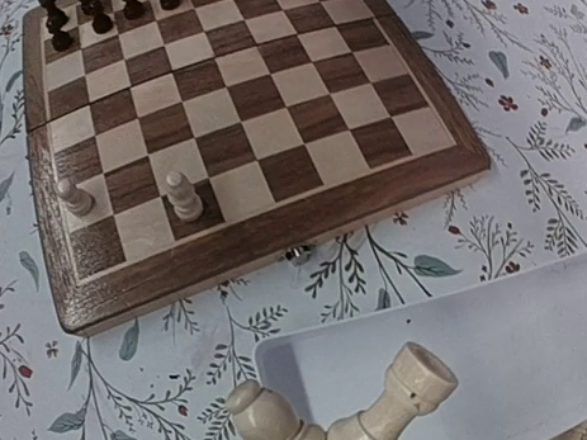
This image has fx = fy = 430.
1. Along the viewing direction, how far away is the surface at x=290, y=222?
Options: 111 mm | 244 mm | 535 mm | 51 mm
244 mm
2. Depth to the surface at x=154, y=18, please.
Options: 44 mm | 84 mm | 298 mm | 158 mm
298 mm
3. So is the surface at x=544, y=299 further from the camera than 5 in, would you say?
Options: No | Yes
Yes
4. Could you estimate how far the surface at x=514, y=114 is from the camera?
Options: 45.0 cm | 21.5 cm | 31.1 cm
31.1 cm
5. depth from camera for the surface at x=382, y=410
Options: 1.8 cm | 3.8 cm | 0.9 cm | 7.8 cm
7.8 cm
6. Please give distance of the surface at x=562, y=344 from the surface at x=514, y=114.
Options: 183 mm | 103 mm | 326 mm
183 mm
